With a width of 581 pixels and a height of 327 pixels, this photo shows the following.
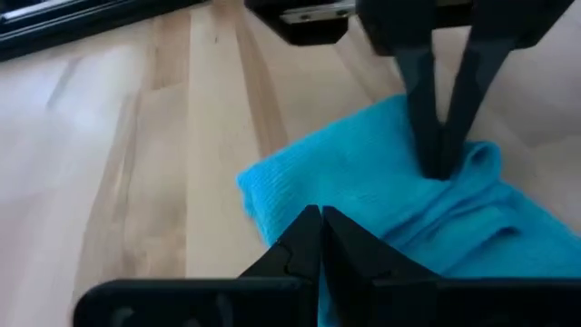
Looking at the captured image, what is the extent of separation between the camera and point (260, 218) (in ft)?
0.400

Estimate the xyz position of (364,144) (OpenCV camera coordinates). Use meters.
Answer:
(0.032, -0.010, 0.133)

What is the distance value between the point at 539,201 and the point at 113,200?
0.220 metres

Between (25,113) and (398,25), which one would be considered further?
(25,113)

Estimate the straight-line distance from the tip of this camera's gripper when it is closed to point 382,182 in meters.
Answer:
0.036

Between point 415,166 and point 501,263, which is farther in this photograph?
point 415,166

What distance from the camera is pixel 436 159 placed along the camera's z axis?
0.412 ft

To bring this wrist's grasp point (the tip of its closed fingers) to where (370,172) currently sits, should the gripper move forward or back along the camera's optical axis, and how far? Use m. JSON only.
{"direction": "forward", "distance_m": 0.020}

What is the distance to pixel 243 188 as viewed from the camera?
134 millimetres

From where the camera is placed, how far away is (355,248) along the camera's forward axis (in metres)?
0.071

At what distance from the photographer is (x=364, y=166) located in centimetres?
13.0

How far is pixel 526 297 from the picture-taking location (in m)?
0.035

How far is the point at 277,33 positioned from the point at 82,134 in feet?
0.545

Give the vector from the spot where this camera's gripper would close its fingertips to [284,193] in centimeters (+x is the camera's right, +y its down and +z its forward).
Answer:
(-1.4, -0.8, 1.2)

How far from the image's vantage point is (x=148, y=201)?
0.168 meters

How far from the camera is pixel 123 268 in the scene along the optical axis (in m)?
0.145

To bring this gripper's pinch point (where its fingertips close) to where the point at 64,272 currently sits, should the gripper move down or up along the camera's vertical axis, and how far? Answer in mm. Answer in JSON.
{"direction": "down", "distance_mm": 36}

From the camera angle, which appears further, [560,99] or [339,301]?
[560,99]

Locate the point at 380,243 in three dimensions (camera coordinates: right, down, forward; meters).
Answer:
(0.022, 0.019, 0.074)

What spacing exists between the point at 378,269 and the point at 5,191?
0.250 m

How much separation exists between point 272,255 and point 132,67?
268mm

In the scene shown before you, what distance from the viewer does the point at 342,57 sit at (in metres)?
0.215

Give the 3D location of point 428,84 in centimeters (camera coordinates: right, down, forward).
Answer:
(5.7, -3.4, 12.2)

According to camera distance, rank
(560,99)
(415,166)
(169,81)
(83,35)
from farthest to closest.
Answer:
(83,35)
(169,81)
(560,99)
(415,166)

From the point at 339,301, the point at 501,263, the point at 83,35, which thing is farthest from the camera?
the point at 83,35

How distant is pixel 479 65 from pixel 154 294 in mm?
129

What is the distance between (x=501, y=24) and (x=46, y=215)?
9.76 inches
